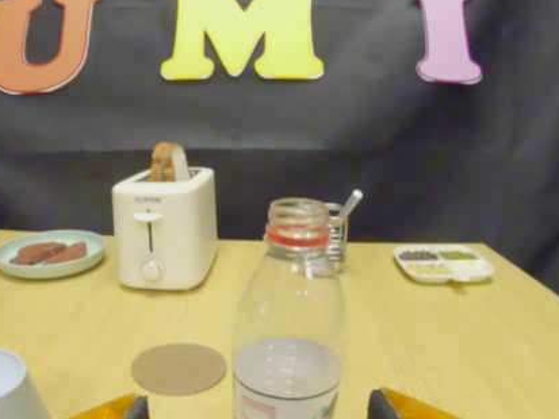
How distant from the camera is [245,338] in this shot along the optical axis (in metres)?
0.212

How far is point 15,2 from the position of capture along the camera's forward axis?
2.895 feet

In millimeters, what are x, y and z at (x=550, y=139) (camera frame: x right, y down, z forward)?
(639, -196, 898)

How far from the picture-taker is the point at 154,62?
0.903 m

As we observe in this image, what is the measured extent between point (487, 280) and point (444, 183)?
354mm

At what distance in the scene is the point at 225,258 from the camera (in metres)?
0.715

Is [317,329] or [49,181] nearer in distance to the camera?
[317,329]

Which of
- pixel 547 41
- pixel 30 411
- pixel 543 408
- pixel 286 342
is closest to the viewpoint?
pixel 286 342

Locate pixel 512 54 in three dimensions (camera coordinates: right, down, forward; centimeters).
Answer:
(55.2, -42.5, 88.9)

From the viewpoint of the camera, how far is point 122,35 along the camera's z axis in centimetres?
89.9

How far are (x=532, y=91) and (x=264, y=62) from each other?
24.78 inches

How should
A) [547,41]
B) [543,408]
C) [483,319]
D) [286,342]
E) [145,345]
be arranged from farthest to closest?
[547,41], [483,319], [145,345], [543,408], [286,342]

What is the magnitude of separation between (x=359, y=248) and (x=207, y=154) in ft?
1.243

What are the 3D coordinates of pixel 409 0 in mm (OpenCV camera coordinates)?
(299, -546, 876)

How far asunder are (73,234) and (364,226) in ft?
1.954

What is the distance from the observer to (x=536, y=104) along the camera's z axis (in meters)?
0.899

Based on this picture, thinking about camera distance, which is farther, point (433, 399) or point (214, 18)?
point (214, 18)

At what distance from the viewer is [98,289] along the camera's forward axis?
0.579 meters

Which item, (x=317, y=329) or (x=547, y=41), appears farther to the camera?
(x=547, y=41)

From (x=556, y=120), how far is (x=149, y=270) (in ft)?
3.137

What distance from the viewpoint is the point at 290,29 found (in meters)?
0.892

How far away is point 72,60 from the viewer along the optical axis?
903 millimetres

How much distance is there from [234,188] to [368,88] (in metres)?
0.373
